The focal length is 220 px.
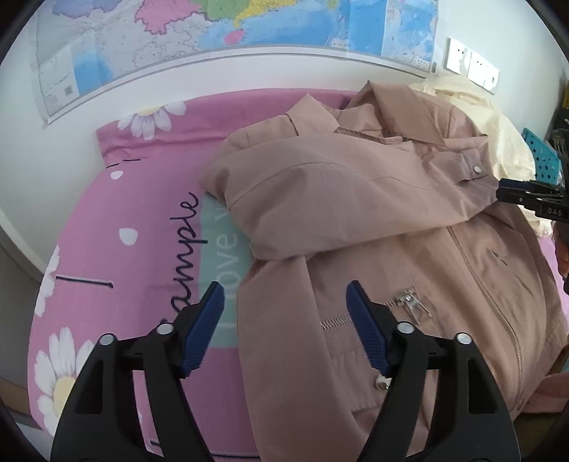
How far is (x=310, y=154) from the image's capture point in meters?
0.186

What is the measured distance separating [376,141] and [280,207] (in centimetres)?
20.6

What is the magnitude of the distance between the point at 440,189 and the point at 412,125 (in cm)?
11.2

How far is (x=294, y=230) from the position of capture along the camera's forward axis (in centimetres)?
16.2

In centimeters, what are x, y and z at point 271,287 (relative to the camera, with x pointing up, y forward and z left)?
(-4.0, 15.3, 1.0)

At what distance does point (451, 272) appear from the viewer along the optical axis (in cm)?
15.7

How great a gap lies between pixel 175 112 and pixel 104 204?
213mm

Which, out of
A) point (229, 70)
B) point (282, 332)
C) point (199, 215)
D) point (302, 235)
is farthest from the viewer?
point (229, 70)

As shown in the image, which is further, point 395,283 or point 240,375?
point 395,283

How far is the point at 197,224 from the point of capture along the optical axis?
22.1cm

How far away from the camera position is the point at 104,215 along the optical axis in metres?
0.235

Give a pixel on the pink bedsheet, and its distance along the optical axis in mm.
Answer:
[107, 220], 228 mm

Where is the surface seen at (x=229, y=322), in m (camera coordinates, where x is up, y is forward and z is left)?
(-0.071, 0.156, 0.043)

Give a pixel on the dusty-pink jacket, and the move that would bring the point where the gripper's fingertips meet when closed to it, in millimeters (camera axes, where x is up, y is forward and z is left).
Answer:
(409, 267), offset (1, 47, -114)

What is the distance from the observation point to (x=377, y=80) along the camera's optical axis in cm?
34.4

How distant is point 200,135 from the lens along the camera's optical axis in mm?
372

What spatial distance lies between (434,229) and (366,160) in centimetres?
10.0

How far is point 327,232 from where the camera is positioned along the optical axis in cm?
16.3

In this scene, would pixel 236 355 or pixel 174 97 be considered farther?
pixel 174 97
